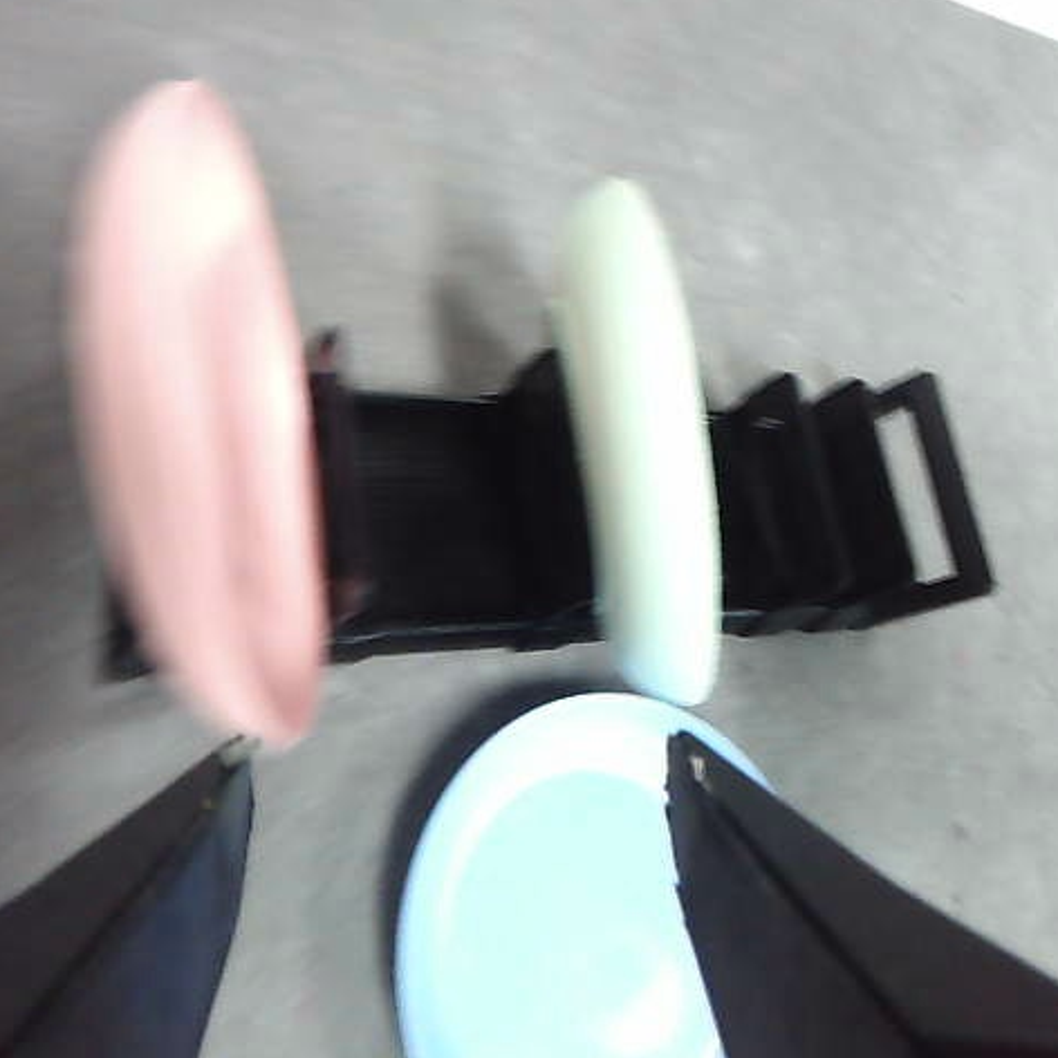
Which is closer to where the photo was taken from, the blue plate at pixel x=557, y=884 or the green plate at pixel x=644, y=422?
green plate

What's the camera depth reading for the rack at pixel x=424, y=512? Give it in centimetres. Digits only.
44.4

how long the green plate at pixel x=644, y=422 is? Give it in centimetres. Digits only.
18.2

